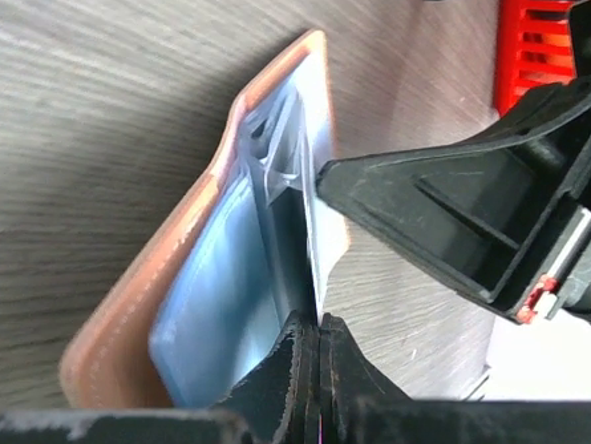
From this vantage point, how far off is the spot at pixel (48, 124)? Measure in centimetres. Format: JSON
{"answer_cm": 12.2}
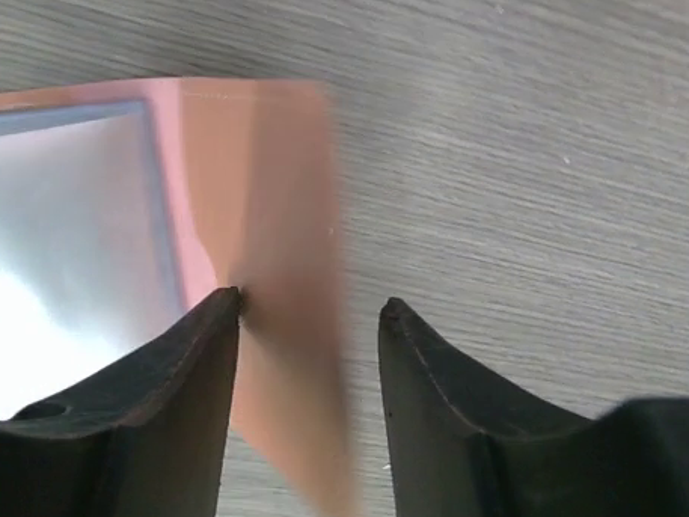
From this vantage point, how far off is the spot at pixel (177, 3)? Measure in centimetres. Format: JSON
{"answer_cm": 15.3}
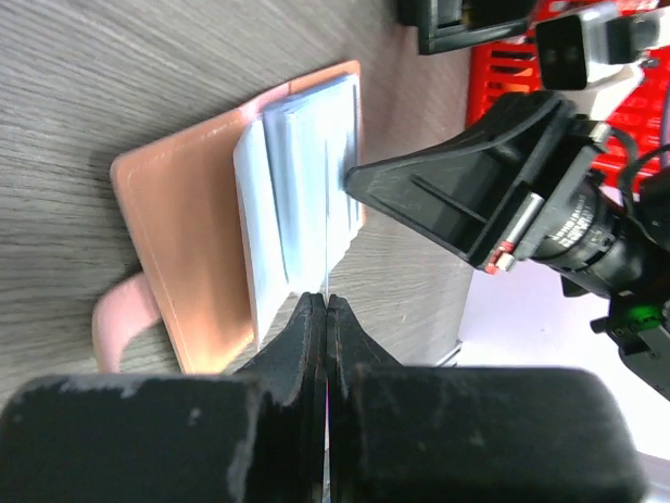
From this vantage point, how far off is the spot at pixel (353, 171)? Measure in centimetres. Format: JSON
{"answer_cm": 22.7}
